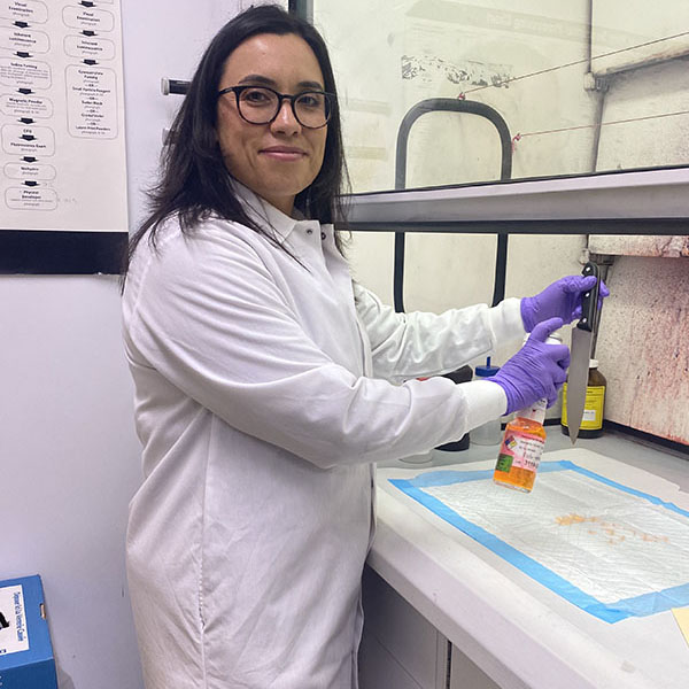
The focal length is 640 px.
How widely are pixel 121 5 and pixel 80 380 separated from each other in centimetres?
86

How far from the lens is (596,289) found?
41.0 inches

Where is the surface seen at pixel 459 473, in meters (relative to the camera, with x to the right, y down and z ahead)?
(0.23, 0.26, 1.27)

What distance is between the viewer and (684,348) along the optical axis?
1.35 metres

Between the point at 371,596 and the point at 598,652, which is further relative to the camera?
the point at 371,596

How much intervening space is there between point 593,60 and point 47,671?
156 cm

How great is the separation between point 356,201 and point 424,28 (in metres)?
0.41

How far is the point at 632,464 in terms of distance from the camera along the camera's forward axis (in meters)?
1.34

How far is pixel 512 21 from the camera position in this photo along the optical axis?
127 cm

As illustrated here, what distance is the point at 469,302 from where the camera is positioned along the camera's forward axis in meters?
1.60

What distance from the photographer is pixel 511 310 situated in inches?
48.5

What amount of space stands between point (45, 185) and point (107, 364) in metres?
0.43

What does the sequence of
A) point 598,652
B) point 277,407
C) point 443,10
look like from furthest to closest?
point 443,10
point 277,407
point 598,652

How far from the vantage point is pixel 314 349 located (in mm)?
840

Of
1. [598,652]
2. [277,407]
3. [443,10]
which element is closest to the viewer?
[598,652]

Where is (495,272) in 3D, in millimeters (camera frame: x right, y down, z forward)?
(351, -167, 1486)

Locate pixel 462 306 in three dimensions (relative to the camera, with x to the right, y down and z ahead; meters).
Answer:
(0.29, -0.10, 1.60)

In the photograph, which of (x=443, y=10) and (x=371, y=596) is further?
(x=443, y=10)

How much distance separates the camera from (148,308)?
87 cm

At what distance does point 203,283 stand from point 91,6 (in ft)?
3.17

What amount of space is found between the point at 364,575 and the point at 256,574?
0.92 ft

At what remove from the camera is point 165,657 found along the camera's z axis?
3.18 feet

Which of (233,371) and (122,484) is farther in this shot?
(122,484)
